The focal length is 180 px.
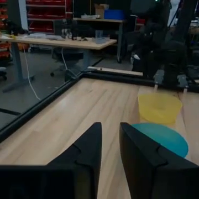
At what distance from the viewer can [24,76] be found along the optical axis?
11.689 feet

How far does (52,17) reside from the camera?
5313 mm

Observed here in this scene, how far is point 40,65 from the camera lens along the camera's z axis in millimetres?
4425

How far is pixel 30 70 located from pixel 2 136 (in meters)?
4.007

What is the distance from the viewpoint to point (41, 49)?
5774mm

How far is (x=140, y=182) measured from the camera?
7.3cm

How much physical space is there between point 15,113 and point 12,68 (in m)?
2.050

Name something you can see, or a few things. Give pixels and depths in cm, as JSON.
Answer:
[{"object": "table", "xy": [46, 40], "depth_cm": 244.8}]

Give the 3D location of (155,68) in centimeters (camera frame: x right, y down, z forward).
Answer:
(15.6, -8.8, 50.6)

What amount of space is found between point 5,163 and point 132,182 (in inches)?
12.75

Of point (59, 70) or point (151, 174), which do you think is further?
point (59, 70)

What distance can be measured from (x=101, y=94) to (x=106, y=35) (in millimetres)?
2041

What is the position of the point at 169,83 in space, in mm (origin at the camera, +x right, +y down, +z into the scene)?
(274, -61, 699)

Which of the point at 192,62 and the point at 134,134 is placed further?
the point at 192,62

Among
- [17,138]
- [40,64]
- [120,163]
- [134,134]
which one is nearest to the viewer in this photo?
[134,134]

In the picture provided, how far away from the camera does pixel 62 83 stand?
3.283 m

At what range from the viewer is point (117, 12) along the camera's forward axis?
4523 millimetres

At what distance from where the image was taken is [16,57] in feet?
10.771
